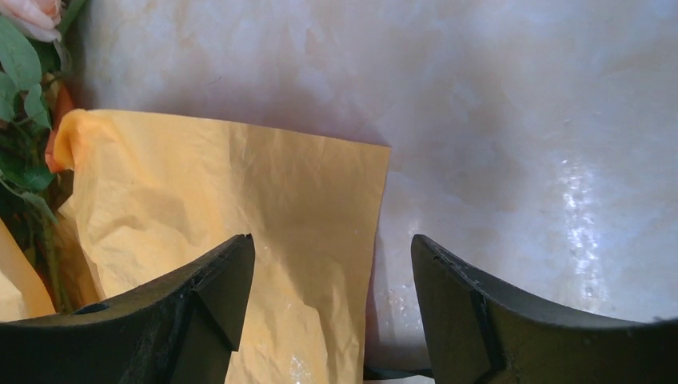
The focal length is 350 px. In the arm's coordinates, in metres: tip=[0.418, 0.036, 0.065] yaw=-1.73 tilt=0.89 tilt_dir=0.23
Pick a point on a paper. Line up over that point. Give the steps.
Paper: pixel (187, 182)
Spot straight below the gripper: (364, 227)
Error right in the picture: about -0.091 m
Error up in the picture: about 0.024 m
Picture right, in the arm's axes = (cos(yaw), sin(yaw)) = (cos(-1.73), sin(-1.73)) = (-0.159, -0.987)
Picture up, in the arm's axes = (-sin(yaw), cos(yaw)) = (0.987, -0.159)
Move = error right * picture right + error up * picture up = -0.091 * (-0.159, -0.987) + 0.024 * (0.987, -0.159) = (0.038, 0.086) m
New position = tip + move = (0.418, 0.036) + (0.038, 0.086) = (0.456, 0.122) m
Length of the move = sqrt(0.038^2 + 0.086^2) = 0.094 m
Lined up to begin with (within 0.02 m)? 0.094 >= 0.02, so no
